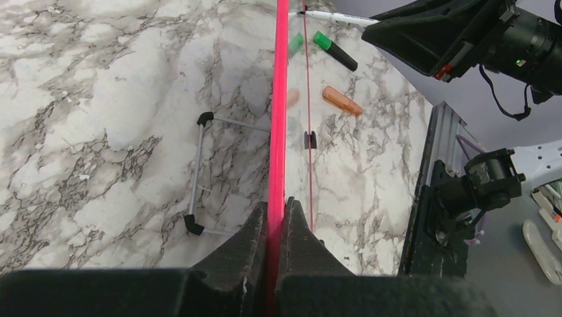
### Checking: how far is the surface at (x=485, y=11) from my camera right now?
28 centimeters

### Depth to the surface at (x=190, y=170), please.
40 centimeters

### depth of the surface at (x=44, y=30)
38 centimeters

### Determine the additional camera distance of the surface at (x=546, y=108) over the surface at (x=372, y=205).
21 centimeters

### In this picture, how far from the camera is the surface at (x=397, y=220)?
56 centimeters

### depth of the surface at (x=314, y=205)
48 centimeters

